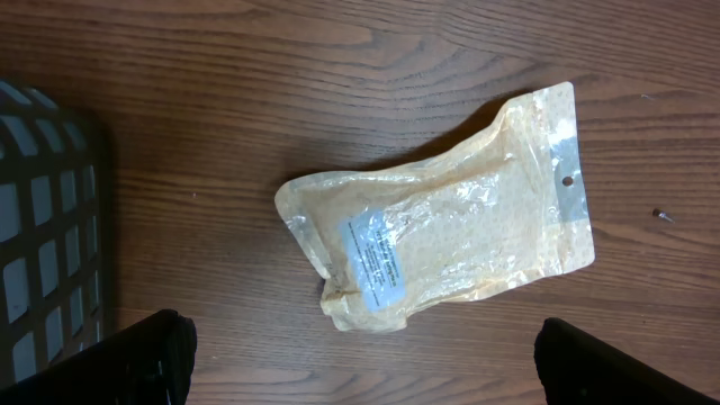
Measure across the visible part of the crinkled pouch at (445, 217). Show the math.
Physical size ≈ 22.1 cm
Endpoints: (312, 262), (580, 172)
Apparent size = √((580 − 312)² + (262 − 172)²) = 283 px
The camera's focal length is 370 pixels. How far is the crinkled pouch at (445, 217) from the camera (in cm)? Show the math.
Depth = focal length × physical size ÷ apparent size = 370 × 22.1 ÷ 283 = 28.9 cm
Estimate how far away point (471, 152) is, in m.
0.268
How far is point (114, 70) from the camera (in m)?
0.249
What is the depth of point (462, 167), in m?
0.269
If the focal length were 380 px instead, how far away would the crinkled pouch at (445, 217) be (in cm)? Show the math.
Depth = focal length × physical size ÷ apparent size = 380 × 22.1 ÷ 283 = 29.7 cm
